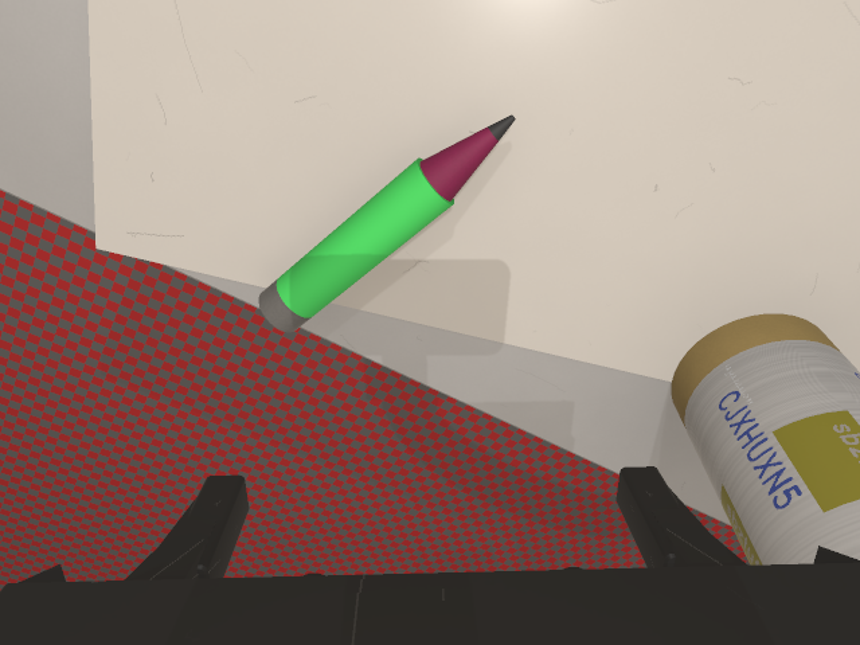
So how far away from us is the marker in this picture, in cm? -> The depth is 17.1 centimetres.
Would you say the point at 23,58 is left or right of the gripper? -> Left, that's it.
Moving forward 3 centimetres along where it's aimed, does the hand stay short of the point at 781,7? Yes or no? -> yes
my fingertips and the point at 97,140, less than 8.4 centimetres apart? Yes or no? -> no
